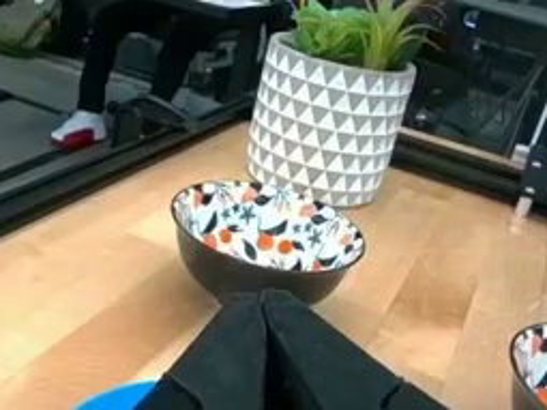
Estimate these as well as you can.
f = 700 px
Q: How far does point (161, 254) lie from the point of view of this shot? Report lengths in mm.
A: approximately 489 mm
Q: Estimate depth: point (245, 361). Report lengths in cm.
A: approximately 8.2 cm
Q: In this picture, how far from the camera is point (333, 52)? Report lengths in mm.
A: approximately 601 mm
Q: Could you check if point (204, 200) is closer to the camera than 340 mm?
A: no
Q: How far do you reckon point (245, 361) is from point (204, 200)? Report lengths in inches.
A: approximately 15.4 in
